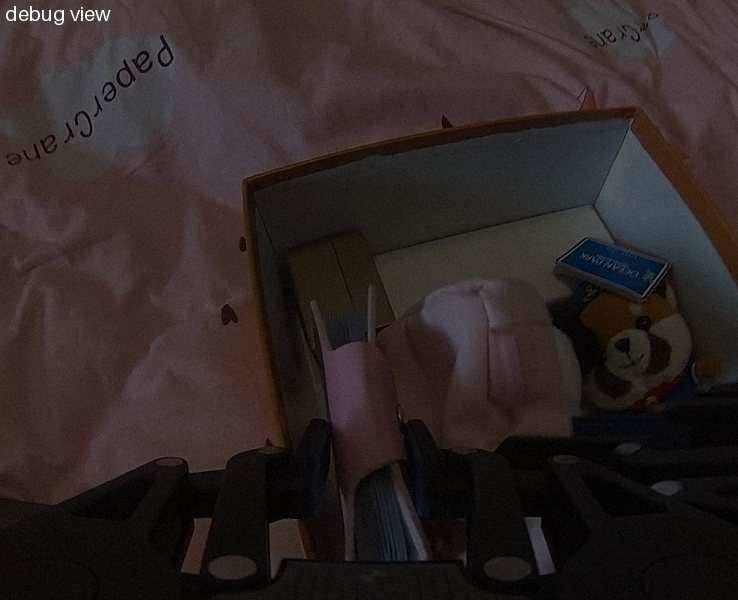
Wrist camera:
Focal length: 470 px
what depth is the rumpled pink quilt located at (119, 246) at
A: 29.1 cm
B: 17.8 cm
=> A
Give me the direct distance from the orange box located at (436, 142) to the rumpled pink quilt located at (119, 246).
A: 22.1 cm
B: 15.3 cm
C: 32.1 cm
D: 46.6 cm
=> A
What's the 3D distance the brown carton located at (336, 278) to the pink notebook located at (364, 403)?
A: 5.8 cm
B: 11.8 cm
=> B
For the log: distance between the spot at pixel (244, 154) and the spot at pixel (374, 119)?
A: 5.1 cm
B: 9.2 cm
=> B
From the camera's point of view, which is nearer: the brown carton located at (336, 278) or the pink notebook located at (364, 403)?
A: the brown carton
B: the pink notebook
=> B
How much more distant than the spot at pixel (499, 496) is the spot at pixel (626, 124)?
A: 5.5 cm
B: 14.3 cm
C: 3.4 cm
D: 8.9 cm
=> B
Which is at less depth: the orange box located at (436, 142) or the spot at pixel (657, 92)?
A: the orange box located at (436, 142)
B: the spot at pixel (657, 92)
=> A
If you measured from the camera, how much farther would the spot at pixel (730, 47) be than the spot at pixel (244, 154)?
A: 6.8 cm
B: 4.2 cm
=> A
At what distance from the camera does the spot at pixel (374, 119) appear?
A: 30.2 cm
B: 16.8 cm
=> A
